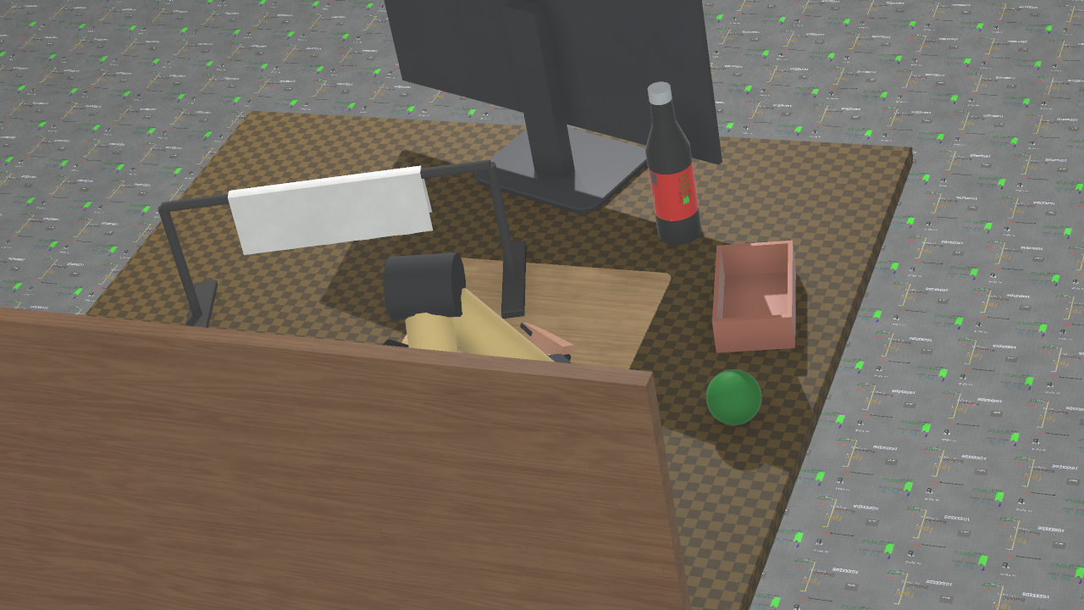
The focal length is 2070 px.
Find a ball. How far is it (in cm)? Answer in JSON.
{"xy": [733, 396], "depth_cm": 244.9}
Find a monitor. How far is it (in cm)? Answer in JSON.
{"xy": [566, 83], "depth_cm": 289.0}
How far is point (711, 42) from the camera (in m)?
4.906
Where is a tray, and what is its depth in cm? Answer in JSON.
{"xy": [754, 296], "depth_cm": 268.4}
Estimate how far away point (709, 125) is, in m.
2.761
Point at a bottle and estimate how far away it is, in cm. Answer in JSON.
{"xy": [671, 172], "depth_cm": 273.9}
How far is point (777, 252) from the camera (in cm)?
269.8
